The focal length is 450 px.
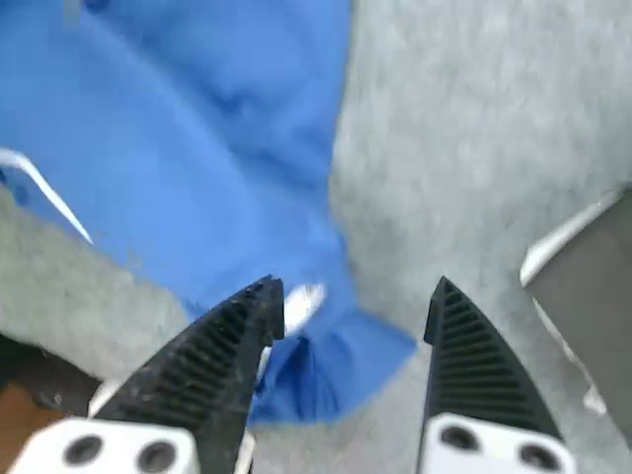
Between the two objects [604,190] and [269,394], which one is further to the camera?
[269,394]

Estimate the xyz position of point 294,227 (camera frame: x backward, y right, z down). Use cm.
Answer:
(-22.8, -0.8, -0.2)

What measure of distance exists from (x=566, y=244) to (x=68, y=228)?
0.800ft

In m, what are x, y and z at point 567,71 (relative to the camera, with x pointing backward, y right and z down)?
(-0.202, 0.115, -0.072)

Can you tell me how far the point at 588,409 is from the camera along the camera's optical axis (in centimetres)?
27.8

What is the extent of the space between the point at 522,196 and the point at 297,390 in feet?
0.539

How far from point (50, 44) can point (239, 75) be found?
84 mm

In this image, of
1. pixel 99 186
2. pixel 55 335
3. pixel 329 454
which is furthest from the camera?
pixel 329 454

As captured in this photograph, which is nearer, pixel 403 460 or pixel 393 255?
pixel 393 255

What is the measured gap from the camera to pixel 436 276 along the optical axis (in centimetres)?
24.3

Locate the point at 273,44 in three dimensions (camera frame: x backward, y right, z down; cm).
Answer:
(-19.8, -1.7, -8.3)

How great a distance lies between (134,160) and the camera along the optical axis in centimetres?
21.9

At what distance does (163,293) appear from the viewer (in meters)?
0.247

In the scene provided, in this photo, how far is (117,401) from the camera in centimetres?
8.4

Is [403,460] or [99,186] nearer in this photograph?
[99,186]

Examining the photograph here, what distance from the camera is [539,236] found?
0.765ft

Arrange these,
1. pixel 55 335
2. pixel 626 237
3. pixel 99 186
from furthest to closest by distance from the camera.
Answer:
1. pixel 55 335
2. pixel 99 186
3. pixel 626 237

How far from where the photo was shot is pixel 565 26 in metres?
0.195

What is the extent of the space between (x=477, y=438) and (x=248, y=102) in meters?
0.173

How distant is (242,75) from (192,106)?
2.8cm

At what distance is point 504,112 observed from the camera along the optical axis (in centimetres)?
20.9

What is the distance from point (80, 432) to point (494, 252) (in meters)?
0.212

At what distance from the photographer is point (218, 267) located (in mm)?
239
